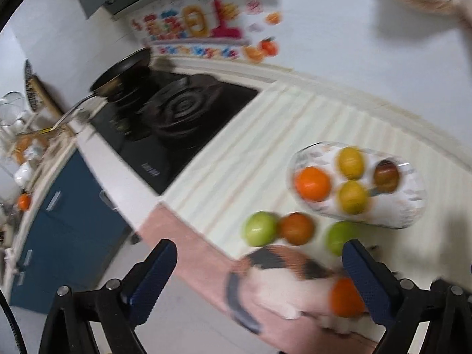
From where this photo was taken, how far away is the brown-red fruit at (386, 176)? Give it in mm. The depth is 316 mm.
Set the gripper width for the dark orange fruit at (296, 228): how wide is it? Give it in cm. Just about 6.0 cm.
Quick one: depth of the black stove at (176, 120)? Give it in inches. Approximately 20.4 in.
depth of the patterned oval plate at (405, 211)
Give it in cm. Estimated at 32.5 cm.
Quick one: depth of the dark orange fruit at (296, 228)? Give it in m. Looks like 0.310 m.
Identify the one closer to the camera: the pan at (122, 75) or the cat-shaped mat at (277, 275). It looks like the cat-shaped mat is nearer.
